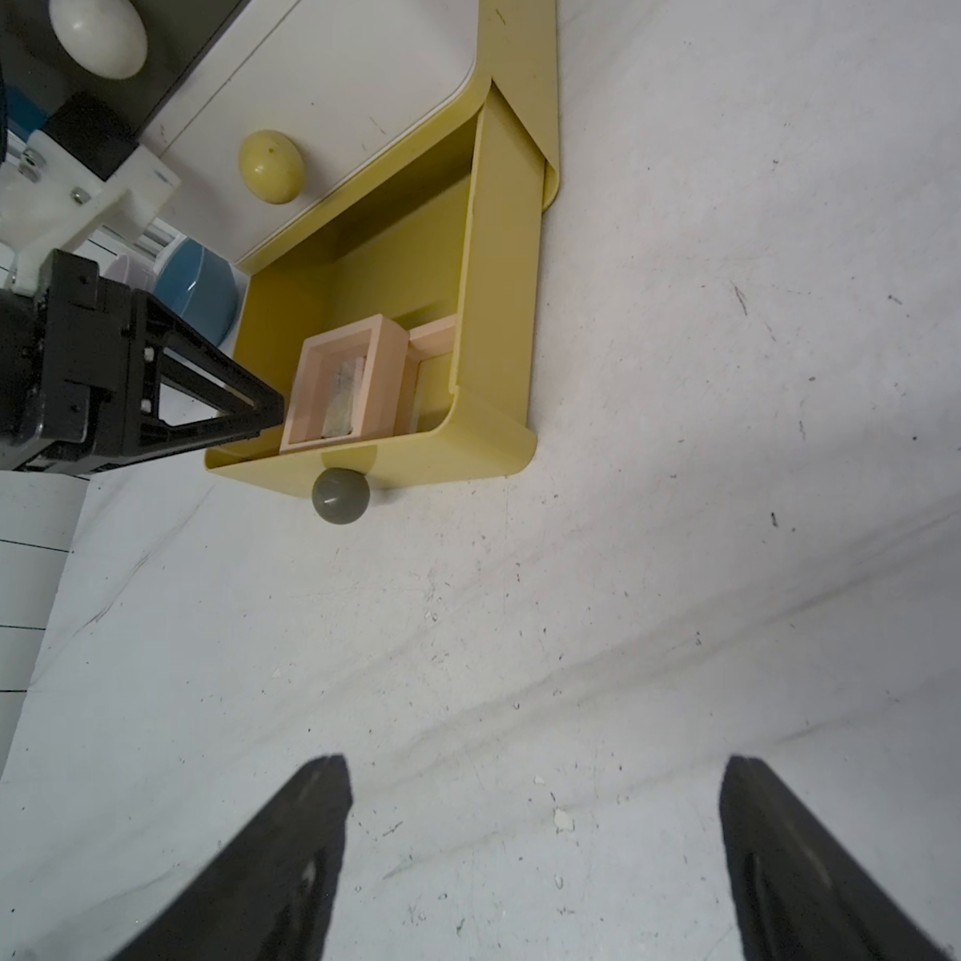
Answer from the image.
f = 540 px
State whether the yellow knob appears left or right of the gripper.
Left, judging by the image.
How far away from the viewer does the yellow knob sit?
The camera is 0.24 meters from the yellow knob.
